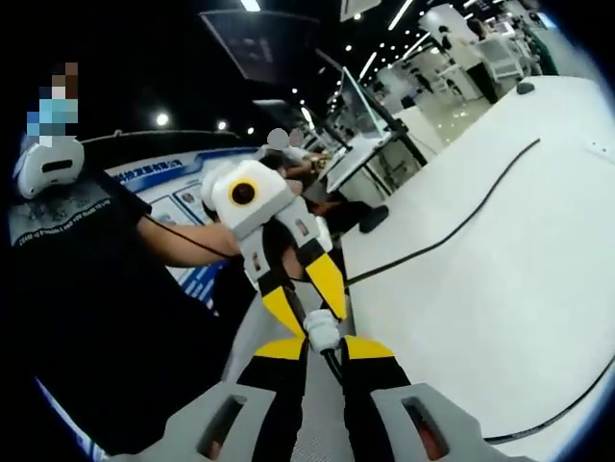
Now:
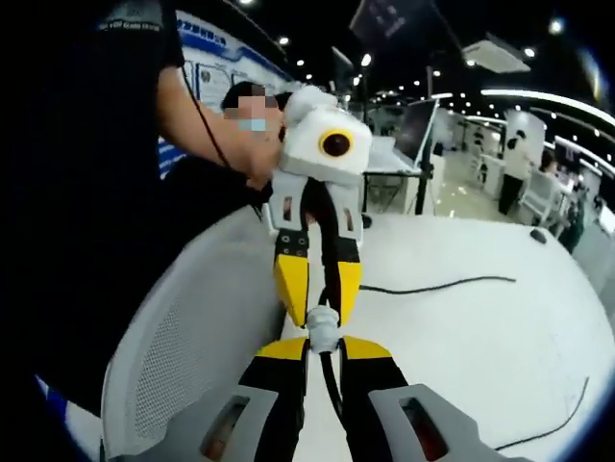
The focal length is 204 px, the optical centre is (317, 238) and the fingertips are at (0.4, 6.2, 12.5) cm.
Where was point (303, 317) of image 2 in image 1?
[300, 330]
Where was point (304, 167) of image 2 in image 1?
[247, 225]
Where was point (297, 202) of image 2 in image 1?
[261, 251]
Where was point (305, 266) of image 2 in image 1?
[281, 293]
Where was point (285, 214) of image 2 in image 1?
[257, 266]
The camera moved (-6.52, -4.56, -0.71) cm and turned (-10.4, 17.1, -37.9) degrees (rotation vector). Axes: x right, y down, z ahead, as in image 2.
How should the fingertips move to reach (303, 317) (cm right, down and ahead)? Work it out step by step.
In image 1: (300, 330)
Lens distortion: small
Corrected for the turn = (300, 330) rotated by (10.4, -17.1, 37.9) degrees = (196, 247)
Disparity in x = 196 − 303 = -107 px
Pixels from centre = 196 − 317 = -121 px
Depth = (focal length × move right − pixels from centre × move ahead) ÷ disparity = (204 × (-6.52) − (-121) × (-0.71)) ÷ (-107) = (-1330.08 − 85.91) ÷ (-107) = -1415.99 ÷ (-107) = 13.2 cm
Right of the camera ≈ -1.0 cm
Down from the camera ≈ 5.4 cm
From the fingertips = (right, down, depth) − fingertips = (-1.0, 5.4, 13.2) − (0.4, 6.2, 12.5) = (-1.4, -0.8, 0.7) cm
Between the fingers? maybe
